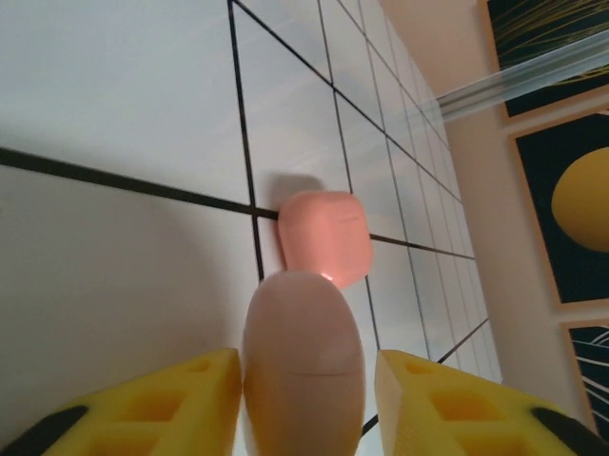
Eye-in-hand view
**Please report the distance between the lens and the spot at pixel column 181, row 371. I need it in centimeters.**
Approximately 7.6 centimeters

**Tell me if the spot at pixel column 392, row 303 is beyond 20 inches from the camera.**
Nope

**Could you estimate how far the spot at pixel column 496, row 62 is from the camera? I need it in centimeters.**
Approximately 65.8 centimeters

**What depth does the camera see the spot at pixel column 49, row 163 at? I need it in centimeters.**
Approximately 8.5 centimeters

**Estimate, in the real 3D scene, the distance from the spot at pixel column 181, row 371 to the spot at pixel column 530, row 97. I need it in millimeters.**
Approximately 810 millimeters

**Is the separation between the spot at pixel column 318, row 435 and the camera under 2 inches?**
Nope

